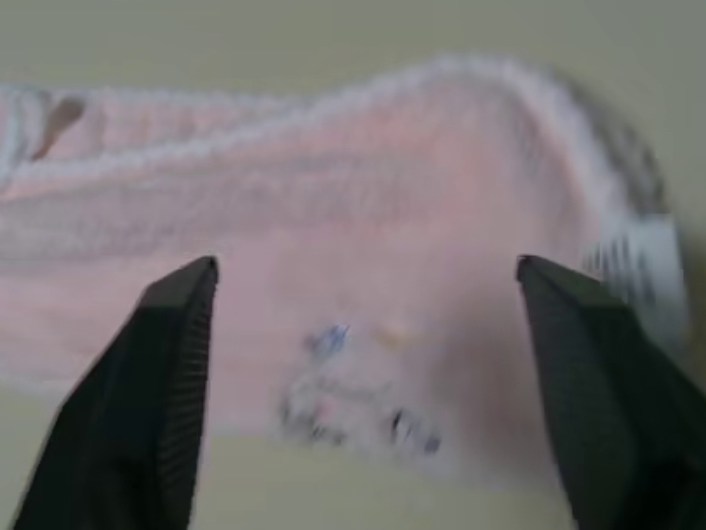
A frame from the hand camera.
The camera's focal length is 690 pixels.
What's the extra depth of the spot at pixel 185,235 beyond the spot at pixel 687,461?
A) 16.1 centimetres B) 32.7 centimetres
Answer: A) 16.1 centimetres
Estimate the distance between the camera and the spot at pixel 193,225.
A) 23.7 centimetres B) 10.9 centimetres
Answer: A) 23.7 centimetres
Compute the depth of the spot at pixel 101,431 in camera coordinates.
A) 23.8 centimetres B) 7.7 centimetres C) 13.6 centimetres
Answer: B) 7.7 centimetres
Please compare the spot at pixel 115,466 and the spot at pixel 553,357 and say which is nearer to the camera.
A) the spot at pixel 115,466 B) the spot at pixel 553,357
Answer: A) the spot at pixel 115,466
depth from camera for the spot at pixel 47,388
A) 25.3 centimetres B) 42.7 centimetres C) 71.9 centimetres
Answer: A) 25.3 centimetres
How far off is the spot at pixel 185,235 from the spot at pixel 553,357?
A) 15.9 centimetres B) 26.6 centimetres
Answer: A) 15.9 centimetres
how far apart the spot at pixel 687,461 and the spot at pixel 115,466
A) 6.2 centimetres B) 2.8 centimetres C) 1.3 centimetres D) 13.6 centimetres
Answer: A) 6.2 centimetres
